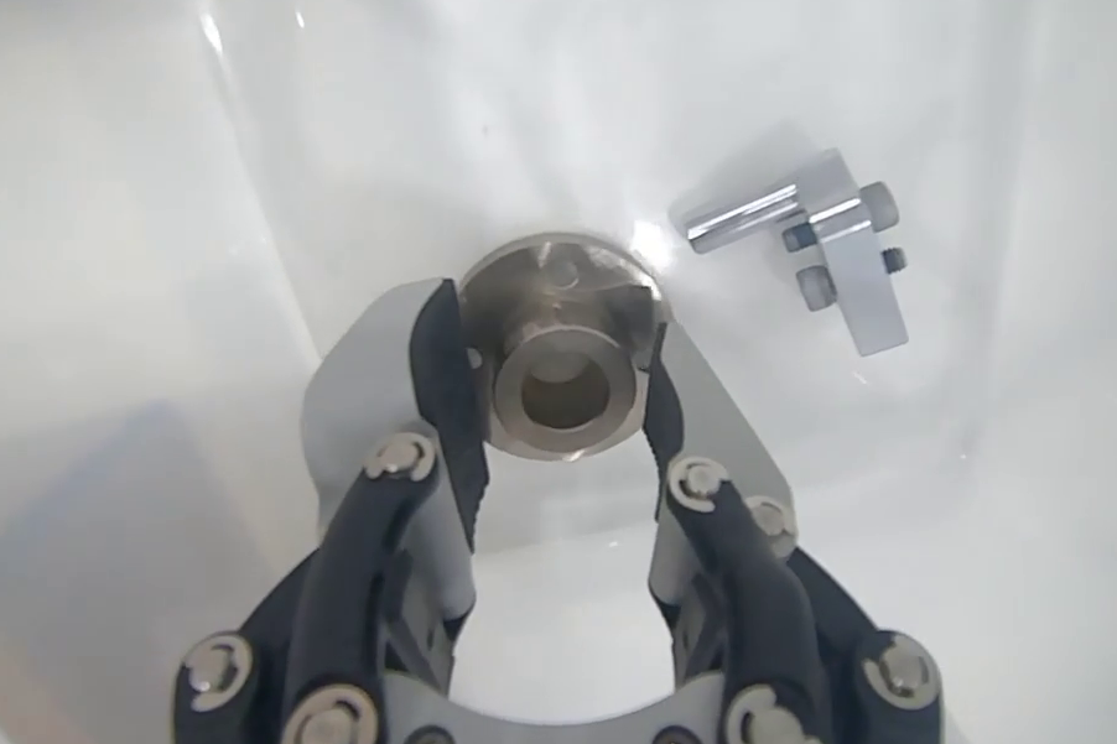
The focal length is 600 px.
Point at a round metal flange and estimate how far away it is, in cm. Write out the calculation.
Pixel: (561, 313)
Opposite edges: (547, 234), (594, 452)
Size in the image = √((594 − 547)² + (452 − 234)²) = 223 px
Actual size ≈ 5.2 cm
Depth = focal length × actual size ÷ size in the image = 600 × 5.2 ÷ 223 = 14.0 cm
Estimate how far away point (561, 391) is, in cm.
13.6
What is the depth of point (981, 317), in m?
0.15
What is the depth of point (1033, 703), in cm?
24.3
